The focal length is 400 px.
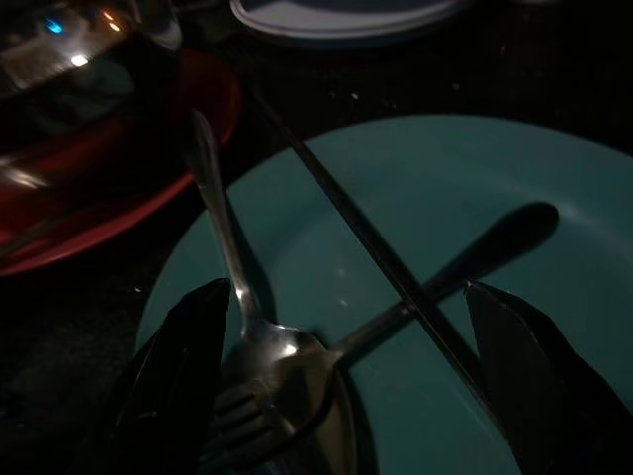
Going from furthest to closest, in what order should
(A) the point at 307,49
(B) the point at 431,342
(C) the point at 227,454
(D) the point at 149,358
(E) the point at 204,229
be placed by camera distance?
(A) the point at 307,49, (E) the point at 204,229, (B) the point at 431,342, (C) the point at 227,454, (D) the point at 149,358

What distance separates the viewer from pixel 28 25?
0.236m

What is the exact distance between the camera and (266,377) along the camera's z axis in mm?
123

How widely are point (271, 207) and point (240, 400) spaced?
3.44 inches

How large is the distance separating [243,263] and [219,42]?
0.258 m

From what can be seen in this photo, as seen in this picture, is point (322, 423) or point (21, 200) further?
point (21, 200)

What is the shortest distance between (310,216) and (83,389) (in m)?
0.109

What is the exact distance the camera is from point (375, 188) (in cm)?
18.3

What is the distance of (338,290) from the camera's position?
156 millimetres

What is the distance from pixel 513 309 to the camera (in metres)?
0.085

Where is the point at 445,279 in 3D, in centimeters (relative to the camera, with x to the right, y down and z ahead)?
(4.9, 1.8, 14.9)

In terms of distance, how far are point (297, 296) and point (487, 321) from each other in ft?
0.256

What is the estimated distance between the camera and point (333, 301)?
0.153m

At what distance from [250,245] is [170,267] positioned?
0.033m

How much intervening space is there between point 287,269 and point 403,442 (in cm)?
7.7

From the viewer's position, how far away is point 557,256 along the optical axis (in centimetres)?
14.8

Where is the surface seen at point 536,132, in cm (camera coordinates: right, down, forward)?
(10.2, -4.5, 18.3)

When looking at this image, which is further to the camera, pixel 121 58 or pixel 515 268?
pixel 121 58

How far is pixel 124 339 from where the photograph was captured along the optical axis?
15.3 centimetres

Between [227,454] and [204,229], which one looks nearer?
[227,454]

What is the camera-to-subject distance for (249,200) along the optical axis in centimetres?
18.2

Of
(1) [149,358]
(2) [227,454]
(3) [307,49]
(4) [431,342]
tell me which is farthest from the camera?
(3) [307,49]

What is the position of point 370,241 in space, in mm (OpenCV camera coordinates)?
(23, 5, 165)
